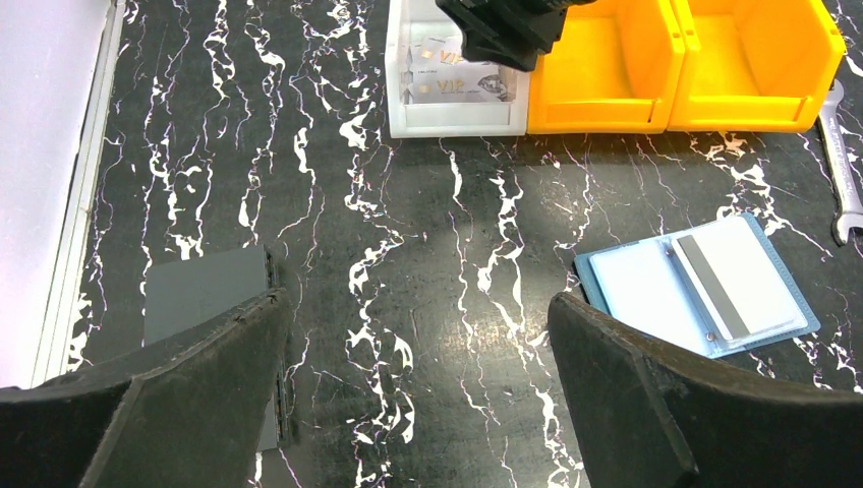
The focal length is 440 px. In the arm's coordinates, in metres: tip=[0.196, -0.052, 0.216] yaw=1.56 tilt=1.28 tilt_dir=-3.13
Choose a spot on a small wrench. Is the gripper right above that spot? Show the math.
Small wrench: pixel (849, 221)
Spot straight below the gripper: (435, 375)
Error right in the picture ≈ 0.347 m
Error up in the picture ≈ 0.123 m
Picture right, in the arm's axes = (cos(yaw), sin(yaw)) = (cos(1.56), sin(1.56)) = (0.011, 1.000)
Picture up, in the arm's axes = (-sin(yaw), cos(yaw)) = (-1.000, 0.011)
Move = error right × picture right + error up × picture up = 0.347 × (0.011, 1.000) + 0.123 × (-1.000, 0.011) = (-0.119, 0.348) m
Target = tip + move = (0.196, -0.052) + (-0.119, 0.348) = (0.077, 0.296) m
Length of the move = √((-0.119)² + 0.348²) = 0.368 m
Lined up (within 0.02 m)? 0.368 ≥ 0.02, so no
